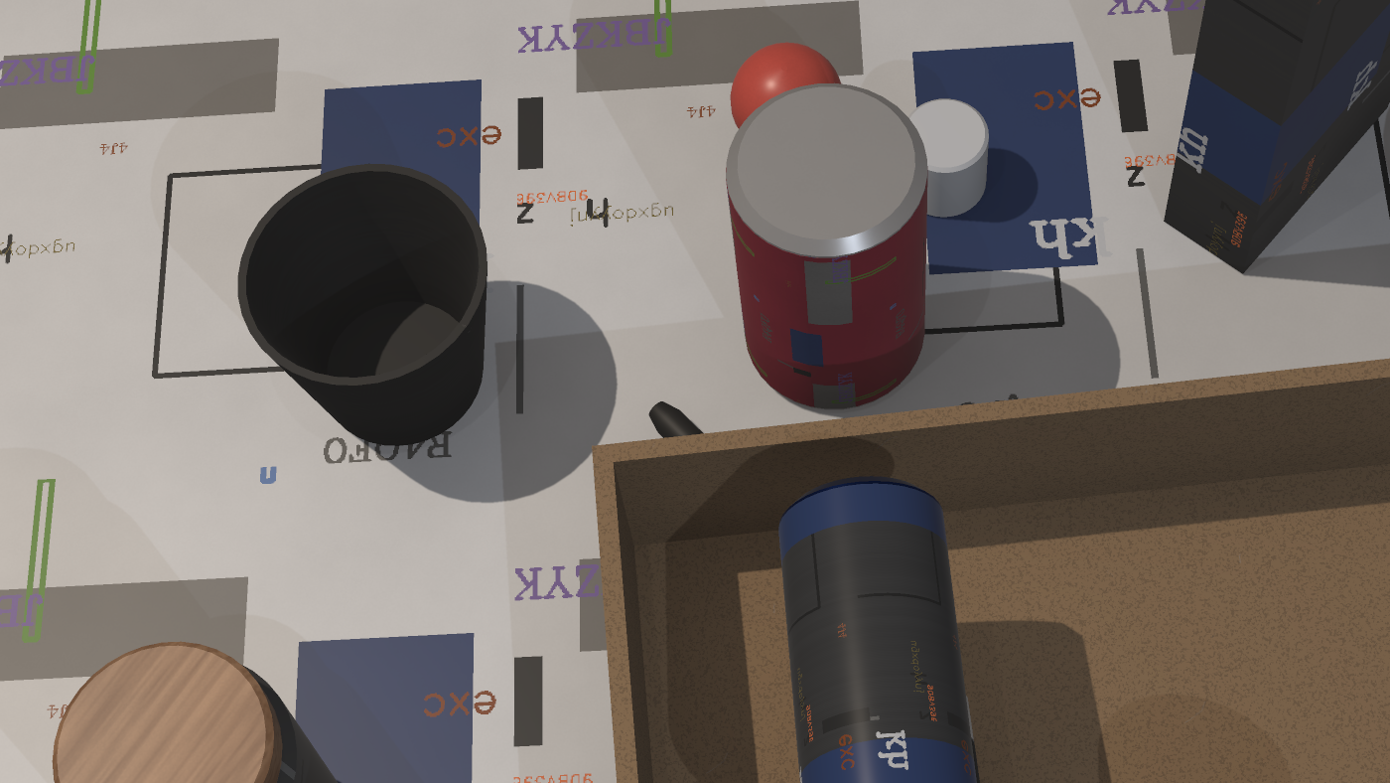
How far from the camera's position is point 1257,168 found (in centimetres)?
85.3

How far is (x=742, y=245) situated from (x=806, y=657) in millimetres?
147

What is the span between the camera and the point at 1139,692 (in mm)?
845

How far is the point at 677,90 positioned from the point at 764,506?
0.633ft

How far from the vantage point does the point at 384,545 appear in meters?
0.893

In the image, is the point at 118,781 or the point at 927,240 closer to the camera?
the point at 118,781

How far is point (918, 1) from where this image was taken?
979 millimetres

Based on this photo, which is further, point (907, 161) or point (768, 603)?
point (768, 603)

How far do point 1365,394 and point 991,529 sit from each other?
138mm

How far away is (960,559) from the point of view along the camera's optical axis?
2.858ft

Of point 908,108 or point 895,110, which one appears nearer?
point 895,110

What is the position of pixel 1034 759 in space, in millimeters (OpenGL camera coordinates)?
(114, -124, -838)

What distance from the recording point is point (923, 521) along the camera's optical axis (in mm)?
776

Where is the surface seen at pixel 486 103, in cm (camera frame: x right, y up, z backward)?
(-8.2, 11.3, -97.3)

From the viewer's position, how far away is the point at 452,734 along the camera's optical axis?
86.0 centimetres

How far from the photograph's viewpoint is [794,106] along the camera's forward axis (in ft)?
2.684

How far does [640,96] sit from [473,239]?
13.6 cm
